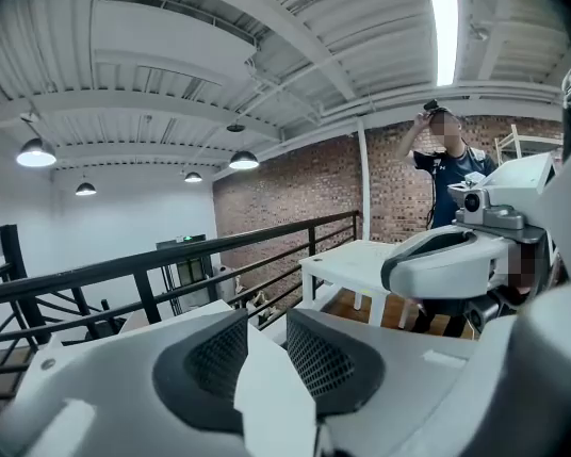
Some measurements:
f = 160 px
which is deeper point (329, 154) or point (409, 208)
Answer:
Of point (329, 154) and point (409, 208), the one sitting further away is point (329, 154).
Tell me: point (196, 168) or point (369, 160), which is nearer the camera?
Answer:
From the camera's viewpoint, the closer of point (196, 168) and point (369, 160) is point (369, 160).
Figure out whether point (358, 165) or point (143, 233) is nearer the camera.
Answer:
Checking point (143, 233) against point (358, 165), the one with less depth is point (358, 165).
